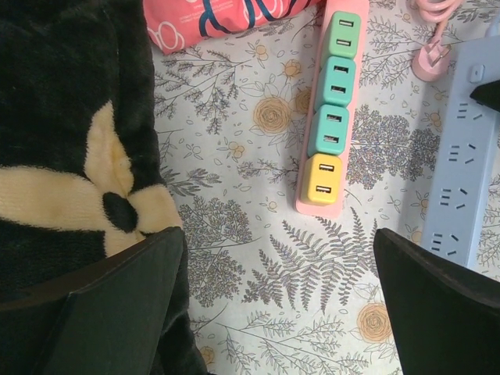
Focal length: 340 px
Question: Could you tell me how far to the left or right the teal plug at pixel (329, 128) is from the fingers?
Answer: 3.9 centimeters right

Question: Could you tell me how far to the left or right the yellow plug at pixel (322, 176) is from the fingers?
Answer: 3.3 centimeters right

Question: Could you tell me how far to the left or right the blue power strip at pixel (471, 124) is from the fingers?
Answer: 17.8 centimeters right

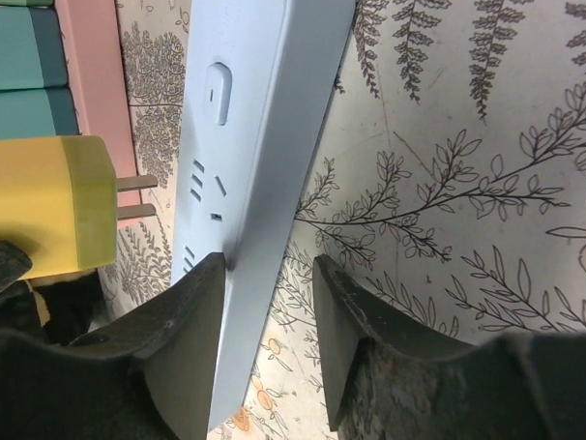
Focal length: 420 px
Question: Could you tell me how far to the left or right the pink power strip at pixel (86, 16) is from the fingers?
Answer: 9.8 centimeters left

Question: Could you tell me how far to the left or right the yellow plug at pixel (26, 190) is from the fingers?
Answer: 6.6 centimeters left

